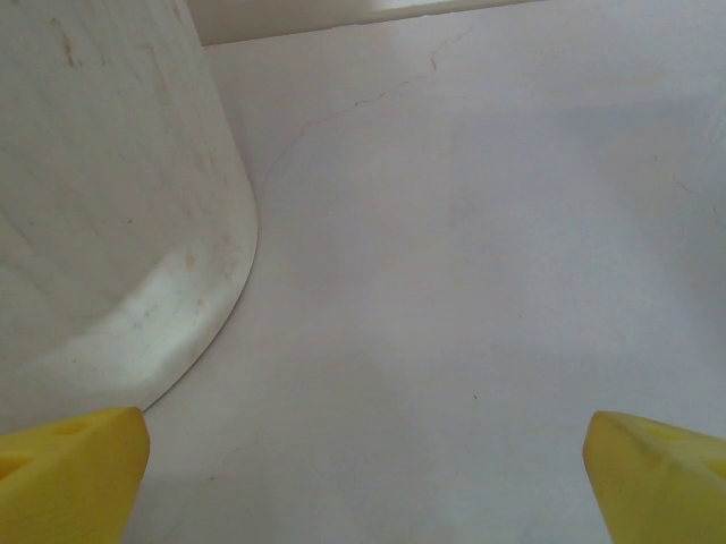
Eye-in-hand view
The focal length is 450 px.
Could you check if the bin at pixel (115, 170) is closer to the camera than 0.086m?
no
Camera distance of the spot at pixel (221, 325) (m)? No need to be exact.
0.19
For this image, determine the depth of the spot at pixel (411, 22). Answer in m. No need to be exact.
0.35
